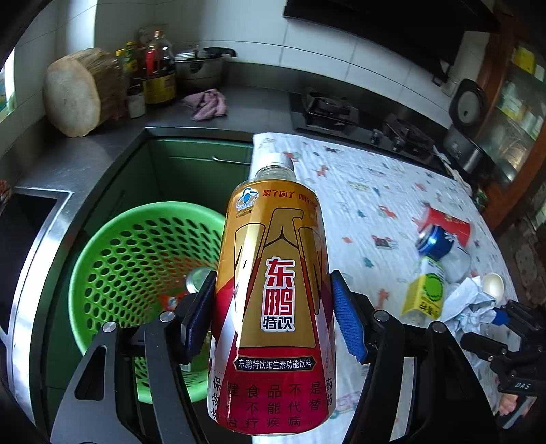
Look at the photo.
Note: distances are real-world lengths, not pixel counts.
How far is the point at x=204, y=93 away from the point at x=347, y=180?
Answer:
Approximately 20.7 in
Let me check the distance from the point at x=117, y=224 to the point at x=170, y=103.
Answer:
Approximately 22.8 in
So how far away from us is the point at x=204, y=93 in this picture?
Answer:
Approximately 22.4 in
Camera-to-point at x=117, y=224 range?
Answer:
Approximately 9.8 in
